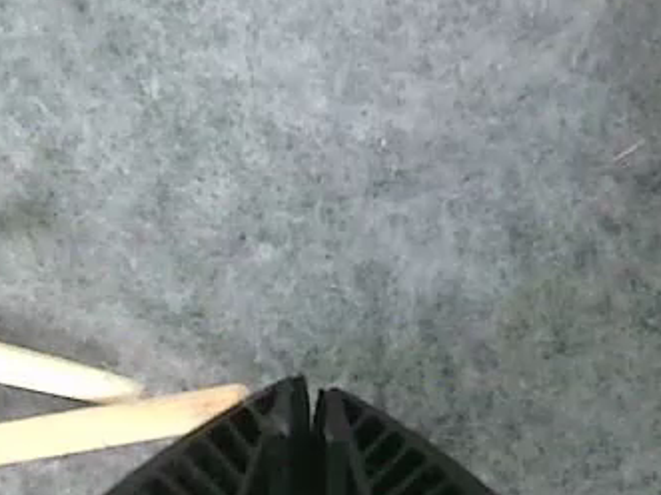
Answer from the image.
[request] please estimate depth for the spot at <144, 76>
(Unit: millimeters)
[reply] 143
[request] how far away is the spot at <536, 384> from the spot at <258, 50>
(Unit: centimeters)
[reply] 6.7
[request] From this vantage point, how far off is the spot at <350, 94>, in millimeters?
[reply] 140
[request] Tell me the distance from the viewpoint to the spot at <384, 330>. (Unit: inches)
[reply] 5.3
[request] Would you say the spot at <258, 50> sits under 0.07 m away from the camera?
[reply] no
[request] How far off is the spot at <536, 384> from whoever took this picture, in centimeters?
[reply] 13.3
